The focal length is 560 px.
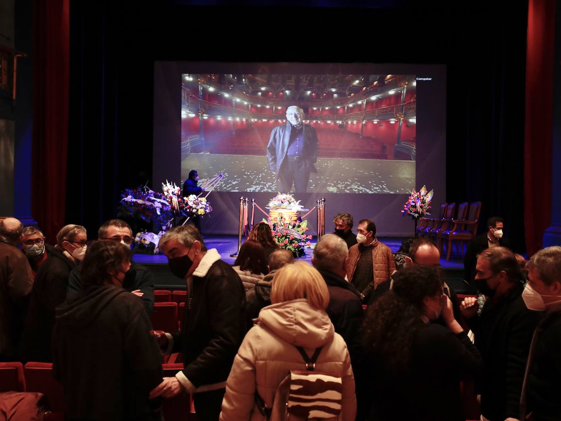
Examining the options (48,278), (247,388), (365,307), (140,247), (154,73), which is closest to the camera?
(247,388)

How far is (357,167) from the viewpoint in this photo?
12982 millimetres

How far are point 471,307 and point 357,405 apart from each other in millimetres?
714

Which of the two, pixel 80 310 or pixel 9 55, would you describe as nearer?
pixel 80 310

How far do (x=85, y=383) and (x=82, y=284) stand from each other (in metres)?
0.38

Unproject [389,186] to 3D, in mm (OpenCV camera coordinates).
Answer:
(2533, -548, 12971)

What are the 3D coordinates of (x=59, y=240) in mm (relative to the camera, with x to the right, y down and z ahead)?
(-1280, 175, 3282)

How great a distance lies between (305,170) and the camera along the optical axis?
42.6 feet

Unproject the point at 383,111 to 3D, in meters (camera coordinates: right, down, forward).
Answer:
(2.38, -2.27, 12.88)

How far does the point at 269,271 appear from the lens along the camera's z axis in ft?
11.0

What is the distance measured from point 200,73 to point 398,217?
5647mm

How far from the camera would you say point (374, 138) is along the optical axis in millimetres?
12984

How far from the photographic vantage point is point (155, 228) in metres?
10.4

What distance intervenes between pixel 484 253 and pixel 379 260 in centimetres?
201

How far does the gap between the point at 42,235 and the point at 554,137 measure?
6344mm

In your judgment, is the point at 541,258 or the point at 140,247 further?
the point at 140,247

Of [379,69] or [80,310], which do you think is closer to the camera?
[80,310]

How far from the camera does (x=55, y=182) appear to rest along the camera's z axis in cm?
865

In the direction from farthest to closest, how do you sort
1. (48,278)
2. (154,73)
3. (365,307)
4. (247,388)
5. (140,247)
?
(154,73)
(140,247)
(365,307)
(48,278)
(247,388)

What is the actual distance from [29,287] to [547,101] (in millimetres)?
7371

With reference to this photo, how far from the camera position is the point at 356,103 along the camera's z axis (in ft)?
42.6

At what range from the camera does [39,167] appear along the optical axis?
27.5ft

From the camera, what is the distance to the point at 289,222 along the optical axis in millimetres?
8601
